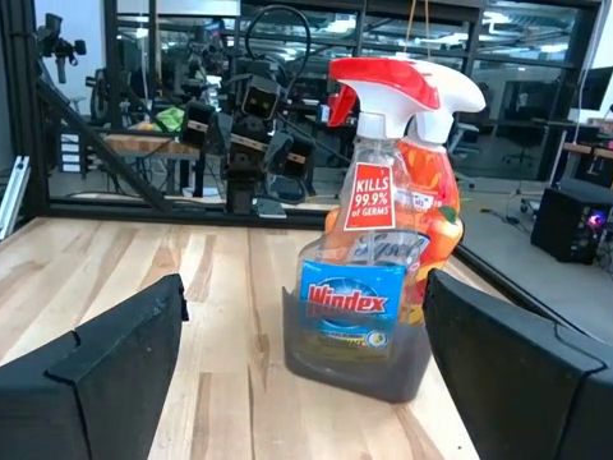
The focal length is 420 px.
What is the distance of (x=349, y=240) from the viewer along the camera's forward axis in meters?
0.337

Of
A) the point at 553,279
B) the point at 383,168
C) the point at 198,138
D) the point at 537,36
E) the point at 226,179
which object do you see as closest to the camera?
the point at 383,168

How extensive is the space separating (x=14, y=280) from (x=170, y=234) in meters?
0.246

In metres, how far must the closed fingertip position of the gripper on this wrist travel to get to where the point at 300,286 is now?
0.253

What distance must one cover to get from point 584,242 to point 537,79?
2634 mm

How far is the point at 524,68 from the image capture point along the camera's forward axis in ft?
16.272

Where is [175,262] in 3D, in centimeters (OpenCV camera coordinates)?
(-18.8, 4.6, 58.4)

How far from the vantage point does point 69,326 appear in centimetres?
40.9

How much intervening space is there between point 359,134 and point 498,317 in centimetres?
25.6

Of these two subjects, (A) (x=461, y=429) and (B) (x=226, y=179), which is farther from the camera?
(B) (x=226, y=179)

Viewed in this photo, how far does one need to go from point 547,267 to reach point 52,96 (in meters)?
3.218

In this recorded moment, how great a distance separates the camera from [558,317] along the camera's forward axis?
1.717ft

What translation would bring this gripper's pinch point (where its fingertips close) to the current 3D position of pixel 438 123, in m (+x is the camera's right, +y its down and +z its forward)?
(0.097, -0.099, 0.214)

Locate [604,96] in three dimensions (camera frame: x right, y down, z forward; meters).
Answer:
(2.412, -1.086, 3.558)

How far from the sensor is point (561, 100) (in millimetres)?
5100

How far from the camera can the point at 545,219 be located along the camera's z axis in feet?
11.293

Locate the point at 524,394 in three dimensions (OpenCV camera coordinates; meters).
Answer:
(0.037, 0.028, 0.074)

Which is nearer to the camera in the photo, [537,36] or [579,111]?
[579,111]

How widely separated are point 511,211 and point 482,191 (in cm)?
80.8

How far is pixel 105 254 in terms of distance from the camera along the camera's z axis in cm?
58.1

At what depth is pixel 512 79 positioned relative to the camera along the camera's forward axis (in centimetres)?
499.0

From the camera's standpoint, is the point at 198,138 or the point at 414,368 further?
the point at 198,138

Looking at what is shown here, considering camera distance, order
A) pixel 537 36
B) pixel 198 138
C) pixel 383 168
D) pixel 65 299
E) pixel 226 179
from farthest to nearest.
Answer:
pixel 537 36 > pixel 226 179 > pixel 198 138 > pixel 65 299 > pixel 383 168

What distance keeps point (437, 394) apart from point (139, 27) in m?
3.783

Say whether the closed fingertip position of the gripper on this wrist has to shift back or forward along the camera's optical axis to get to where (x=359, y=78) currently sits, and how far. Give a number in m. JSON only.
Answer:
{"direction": "forward", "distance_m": 0.197}

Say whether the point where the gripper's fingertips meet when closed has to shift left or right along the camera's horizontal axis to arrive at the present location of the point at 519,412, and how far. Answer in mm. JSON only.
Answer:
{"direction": "right", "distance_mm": 35}

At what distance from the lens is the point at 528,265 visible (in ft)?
10.021
